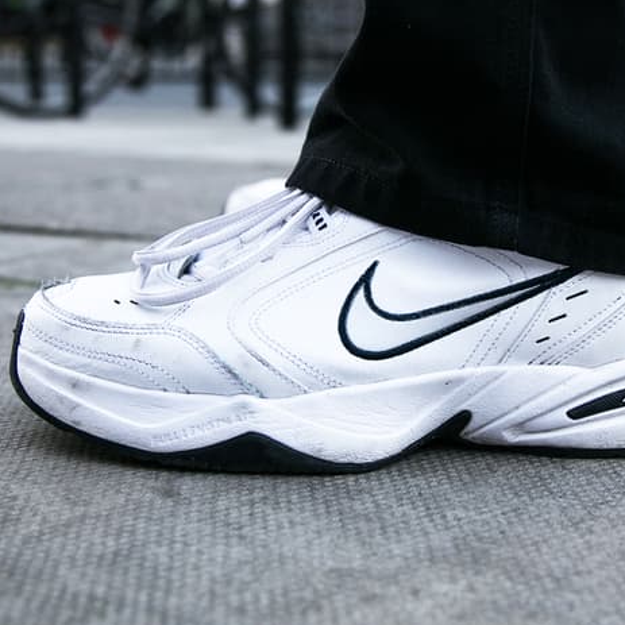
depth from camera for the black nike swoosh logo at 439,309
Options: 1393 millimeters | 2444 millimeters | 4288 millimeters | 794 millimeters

794 millimeters

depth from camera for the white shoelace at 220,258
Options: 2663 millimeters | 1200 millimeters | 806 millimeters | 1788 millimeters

806 millimeters

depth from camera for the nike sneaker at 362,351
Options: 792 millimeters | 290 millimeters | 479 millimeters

792 millimeters

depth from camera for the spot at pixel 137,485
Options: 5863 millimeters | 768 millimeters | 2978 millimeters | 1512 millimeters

768 millimeters

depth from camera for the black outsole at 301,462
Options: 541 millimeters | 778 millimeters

778 millimeters

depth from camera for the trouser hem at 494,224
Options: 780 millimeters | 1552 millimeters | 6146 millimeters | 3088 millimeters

780 millimeters

